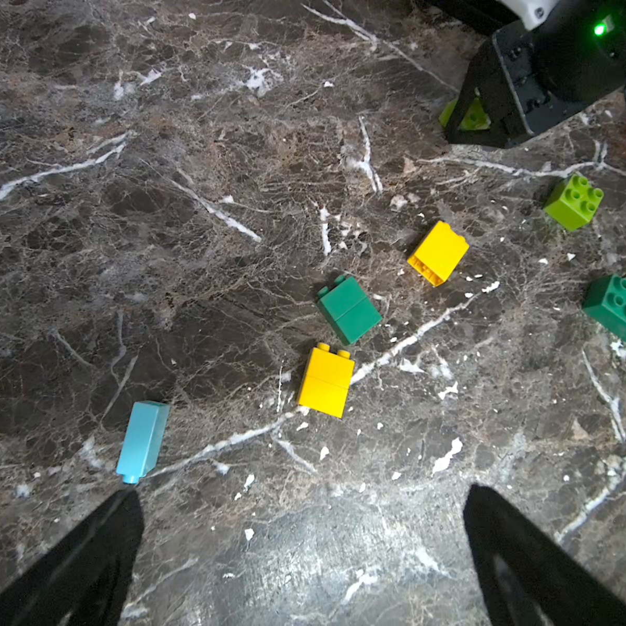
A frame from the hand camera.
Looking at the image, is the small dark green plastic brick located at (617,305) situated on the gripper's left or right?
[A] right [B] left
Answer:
A
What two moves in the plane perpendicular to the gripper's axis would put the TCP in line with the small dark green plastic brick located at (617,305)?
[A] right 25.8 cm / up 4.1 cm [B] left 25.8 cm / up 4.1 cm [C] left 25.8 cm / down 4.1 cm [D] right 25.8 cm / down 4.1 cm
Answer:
D
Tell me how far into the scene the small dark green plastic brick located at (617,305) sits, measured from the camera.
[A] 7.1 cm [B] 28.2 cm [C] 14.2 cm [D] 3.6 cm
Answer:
B
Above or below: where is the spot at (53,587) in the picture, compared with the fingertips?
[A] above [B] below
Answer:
B
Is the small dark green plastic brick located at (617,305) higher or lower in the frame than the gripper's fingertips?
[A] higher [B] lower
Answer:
A
